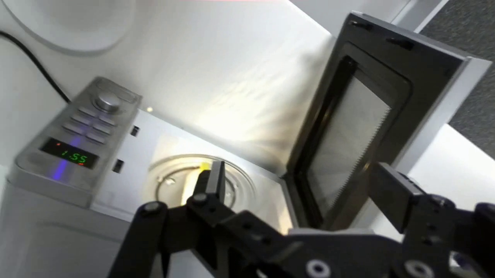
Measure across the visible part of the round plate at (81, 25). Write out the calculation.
Actual span ≈ 15.4 cm
Edges: (24, 26), (130, 26)
Span in pixels = 130 − 24 = 106 px
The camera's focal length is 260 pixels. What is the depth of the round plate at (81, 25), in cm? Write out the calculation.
Depth = focal length × actual span / span in pixels = 260 × 15.4 / 106 = 37.8 cm
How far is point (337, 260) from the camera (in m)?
0.077
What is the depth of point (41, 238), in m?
0.309
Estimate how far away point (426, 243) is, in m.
0.084
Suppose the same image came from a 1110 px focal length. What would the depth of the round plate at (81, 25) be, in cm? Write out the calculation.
Depth = focal length × actual span / span in pixels = 1110 × 15.4 / 106 = 161.3 cm
